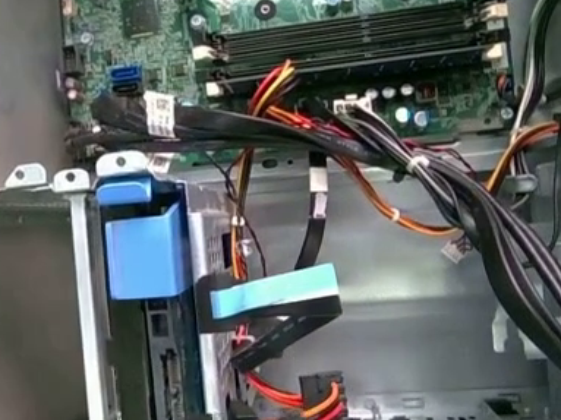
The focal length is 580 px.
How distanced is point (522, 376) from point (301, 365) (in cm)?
11.9

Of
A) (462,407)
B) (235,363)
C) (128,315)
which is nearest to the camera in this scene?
(128,315)

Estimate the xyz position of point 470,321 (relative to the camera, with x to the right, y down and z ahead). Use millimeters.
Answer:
(103, 61, 332)

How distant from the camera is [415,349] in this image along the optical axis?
0.33 meters

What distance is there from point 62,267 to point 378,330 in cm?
18.0

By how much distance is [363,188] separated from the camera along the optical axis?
0.29m

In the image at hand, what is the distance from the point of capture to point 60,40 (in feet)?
1.08

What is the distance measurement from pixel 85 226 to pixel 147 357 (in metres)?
0.05

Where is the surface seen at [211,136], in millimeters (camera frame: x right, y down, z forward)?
(-31, -32, 254)

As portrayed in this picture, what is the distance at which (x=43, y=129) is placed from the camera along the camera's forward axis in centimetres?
29.4

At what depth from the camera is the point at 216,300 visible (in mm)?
134

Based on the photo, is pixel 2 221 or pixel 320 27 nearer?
pixel 2 221

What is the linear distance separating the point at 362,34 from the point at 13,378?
241 millimetres

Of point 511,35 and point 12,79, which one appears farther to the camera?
point 511,35

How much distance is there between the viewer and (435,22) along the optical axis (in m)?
0.31

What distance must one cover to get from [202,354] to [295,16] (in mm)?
204

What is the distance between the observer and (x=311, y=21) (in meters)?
0.32

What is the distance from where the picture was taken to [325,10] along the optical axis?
1.054ft

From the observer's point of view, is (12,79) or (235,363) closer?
(235,363)

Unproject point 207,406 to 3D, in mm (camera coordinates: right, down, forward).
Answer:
(-25, 66, 192)

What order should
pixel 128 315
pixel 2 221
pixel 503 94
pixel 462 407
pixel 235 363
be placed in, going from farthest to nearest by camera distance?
pixel 462 407, pixel 503 94, pixel 2 221, pixel 235 363, pixel 128 315

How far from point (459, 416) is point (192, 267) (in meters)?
0.20

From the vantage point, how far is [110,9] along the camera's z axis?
1.077 feet
